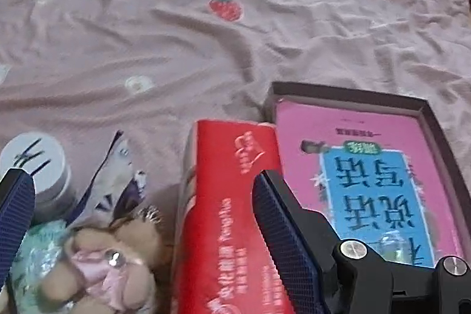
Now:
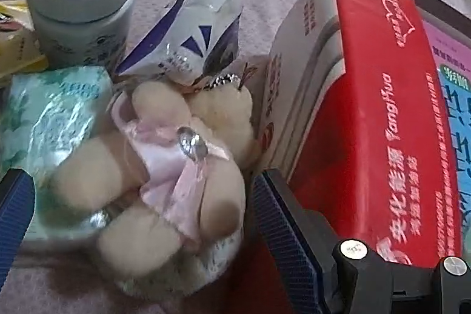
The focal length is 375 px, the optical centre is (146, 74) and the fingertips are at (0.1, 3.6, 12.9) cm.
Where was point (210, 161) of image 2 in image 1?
[128, 266]
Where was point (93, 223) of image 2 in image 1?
[67, 308]
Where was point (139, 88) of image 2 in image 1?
[78, 233]
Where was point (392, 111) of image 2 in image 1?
[227, 223]
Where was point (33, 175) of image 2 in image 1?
[31, 285]
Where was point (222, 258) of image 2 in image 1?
out of view
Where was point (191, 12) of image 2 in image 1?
[98, 188]
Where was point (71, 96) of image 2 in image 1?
[45, 240]
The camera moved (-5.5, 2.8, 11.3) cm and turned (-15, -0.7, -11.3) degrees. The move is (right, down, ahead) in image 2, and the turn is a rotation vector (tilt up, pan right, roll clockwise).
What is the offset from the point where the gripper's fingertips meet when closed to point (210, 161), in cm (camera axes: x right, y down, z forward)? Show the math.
Same point in image 1: (128, 266)
Lens distortion: too large to triangulate
Depth by eye ≈ 13.9 cm
Right of the camera = (x - centre x) · depth / focal length = (210 - 146) · 13.9 / 375 = 2.4 cm
Down from the camera = (y - centre y) · depth / focal length = (161 - 74) · 13.9 / 375 = 3.2 cm
From the fingertips = (right, down, depth) - fingertips = (2.4, 3.2, 13.9) - (0.1, 3.6, 12.9) = (2.3, -0.4, 1.0) cm
Would closing now pinch that exact spot? maybe
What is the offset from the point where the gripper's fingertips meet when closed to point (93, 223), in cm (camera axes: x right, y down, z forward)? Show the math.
Same point in image 1: (67, 308)
Lens distortion: too large to triangulate
Depth by eye ≈ 13.4 cm
Right of the camera ≈ -2.0 cm
Down from the camera ≈ 5.7 cm
From the fingertips = (right, down, depth) - fingertips = (-2.0, 5.7, 13.4) - (0.1, 3.6, 12.9) = (-2.1, 2.1, 0.5) cm
Would closing now pinch that exact spot? no
